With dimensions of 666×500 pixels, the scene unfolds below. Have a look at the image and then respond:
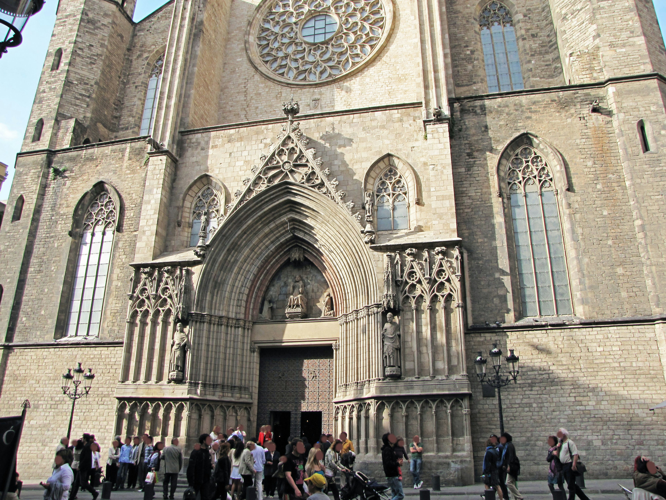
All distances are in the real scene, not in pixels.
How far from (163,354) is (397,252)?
23.0ft

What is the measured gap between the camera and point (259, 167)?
15.8m

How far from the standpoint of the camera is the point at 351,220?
14.5 meters

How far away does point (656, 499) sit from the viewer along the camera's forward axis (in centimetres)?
594

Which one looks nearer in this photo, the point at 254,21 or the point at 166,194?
the point at 166,194

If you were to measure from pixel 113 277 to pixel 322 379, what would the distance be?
7.49 metres

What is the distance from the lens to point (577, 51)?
55.4 feet

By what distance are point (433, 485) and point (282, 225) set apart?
27.0 ft

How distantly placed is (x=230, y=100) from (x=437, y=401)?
1398cm

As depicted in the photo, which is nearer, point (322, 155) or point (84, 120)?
point (322, 155)

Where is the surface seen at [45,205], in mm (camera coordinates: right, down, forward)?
(-9955, -1536, 18422)

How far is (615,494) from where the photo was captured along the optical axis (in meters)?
10.1

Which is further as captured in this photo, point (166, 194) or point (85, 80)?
point (85, 80)

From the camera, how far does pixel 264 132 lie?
1684 cm

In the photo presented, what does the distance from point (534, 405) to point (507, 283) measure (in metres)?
3.13

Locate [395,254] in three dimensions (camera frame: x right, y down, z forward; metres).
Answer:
(1.64, 0.12, 13.92)

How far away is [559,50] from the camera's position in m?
18.4

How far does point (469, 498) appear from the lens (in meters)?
10.2

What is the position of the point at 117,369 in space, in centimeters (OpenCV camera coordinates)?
(-633, 351, 1559)

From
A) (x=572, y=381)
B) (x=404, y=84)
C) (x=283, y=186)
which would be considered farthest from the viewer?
(x=404, y=84)

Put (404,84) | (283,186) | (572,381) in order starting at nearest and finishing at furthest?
(572,381)
(283,186)
(404,84)

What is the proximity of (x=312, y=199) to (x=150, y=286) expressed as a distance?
5.27 meters

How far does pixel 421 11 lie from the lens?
55.1ft
